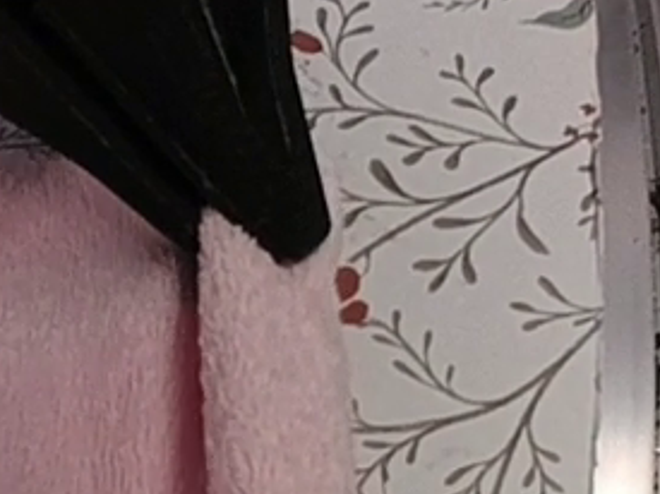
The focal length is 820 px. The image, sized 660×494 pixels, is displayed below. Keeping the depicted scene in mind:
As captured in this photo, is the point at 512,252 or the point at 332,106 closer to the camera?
the point at 512,252

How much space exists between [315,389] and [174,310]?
0.031 meters

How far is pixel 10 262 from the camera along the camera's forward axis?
0.488 ft

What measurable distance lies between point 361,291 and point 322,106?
0.175ft

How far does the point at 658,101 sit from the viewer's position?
0.683 feet

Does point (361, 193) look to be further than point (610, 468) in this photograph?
Yes

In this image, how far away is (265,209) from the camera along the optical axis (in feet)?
0.414

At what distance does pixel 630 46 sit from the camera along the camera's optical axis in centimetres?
21.6

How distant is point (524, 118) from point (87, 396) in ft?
0.403

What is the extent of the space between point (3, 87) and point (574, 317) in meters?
0.116

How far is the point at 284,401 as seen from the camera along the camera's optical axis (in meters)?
0.120

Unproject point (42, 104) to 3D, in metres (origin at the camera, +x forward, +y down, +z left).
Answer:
(0.121, -0.023, 0.045)

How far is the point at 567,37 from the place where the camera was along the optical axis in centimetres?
21.6

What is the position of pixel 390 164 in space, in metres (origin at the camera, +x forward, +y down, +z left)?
(0.184, -0.019, -0.013)

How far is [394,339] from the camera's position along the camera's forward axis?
0.157 meters

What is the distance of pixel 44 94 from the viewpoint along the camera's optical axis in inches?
4.74

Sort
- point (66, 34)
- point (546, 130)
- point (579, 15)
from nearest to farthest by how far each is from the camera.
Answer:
1. point (66, 34)
2. point (546, 130)
3. point (579, 15)

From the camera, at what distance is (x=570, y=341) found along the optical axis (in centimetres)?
15.8

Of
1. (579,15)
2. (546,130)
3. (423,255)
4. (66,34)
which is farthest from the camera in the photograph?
(579,15)

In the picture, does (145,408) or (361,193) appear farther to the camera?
(361,193)

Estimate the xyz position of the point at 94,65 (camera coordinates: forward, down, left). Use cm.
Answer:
(11.6, -2.7, 3.4)

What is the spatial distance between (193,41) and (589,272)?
0.099 meters

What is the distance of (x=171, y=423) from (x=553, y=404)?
2.83 inches
